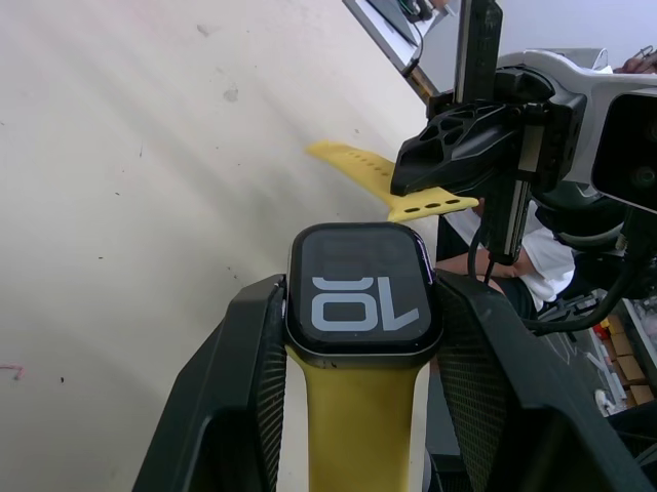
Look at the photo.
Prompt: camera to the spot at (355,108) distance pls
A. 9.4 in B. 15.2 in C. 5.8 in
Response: B

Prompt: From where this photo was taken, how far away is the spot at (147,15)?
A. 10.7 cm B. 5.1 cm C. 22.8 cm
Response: C

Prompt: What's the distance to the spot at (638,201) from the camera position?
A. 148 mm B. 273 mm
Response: A

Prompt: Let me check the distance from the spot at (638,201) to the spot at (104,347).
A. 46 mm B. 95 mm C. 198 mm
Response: C

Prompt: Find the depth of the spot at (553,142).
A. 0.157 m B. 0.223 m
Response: A

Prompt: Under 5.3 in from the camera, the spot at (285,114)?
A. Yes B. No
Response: B

